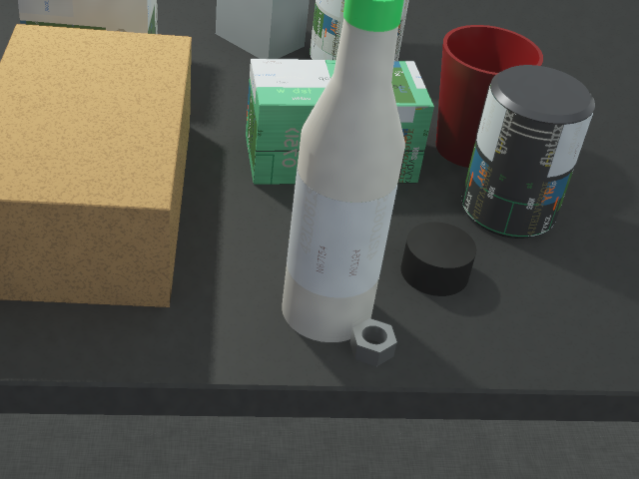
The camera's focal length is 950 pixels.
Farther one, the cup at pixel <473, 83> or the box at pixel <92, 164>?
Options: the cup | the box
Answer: the cup
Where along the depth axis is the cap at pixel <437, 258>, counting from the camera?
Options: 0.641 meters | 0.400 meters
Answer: 0.641 meters
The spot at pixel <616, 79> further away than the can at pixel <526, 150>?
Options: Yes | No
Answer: Yes
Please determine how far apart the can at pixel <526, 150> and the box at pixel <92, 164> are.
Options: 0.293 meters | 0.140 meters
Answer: 0.293 meters
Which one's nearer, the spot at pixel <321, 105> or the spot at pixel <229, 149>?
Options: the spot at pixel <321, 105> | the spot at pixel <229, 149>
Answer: the spot at pixel <321, 105>
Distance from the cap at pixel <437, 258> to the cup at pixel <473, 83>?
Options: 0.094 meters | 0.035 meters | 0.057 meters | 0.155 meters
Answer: 0.155 meters
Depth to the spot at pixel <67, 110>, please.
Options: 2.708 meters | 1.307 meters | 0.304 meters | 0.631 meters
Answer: 0.631 meters
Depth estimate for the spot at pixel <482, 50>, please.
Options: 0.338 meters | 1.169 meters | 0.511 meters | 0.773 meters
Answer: 0.773 meters
